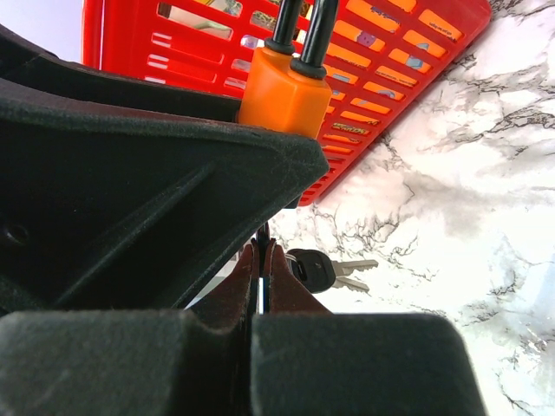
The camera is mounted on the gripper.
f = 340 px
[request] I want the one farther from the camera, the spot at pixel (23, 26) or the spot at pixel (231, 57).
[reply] The spot at pixel (23, 26).
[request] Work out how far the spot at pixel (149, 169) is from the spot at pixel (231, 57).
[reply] About 157 mm.
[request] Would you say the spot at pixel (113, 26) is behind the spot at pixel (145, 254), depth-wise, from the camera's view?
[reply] Yes.
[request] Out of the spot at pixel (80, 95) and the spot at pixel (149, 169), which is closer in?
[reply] The spot at pixel (149, 169).
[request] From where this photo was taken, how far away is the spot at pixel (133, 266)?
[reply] About 89 mm.
